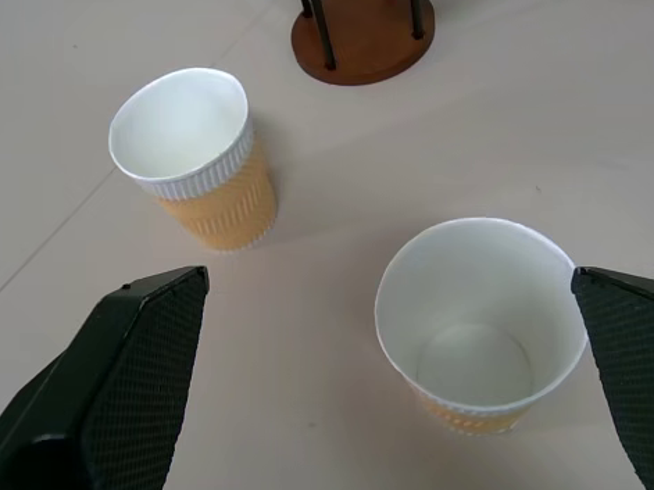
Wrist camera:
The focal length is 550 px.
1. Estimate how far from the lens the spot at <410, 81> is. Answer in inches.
14.4 in
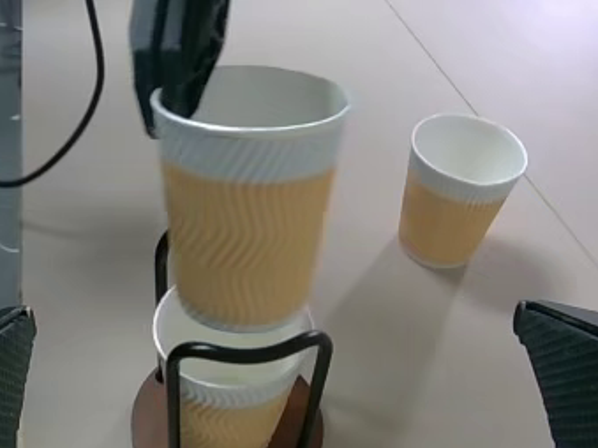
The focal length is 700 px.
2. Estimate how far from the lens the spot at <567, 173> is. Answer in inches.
23.9 in
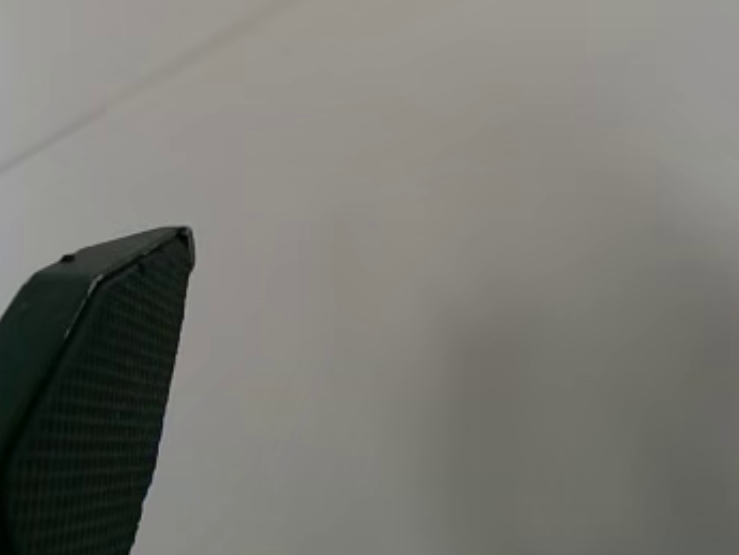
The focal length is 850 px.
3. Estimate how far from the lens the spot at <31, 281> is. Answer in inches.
3.0 in
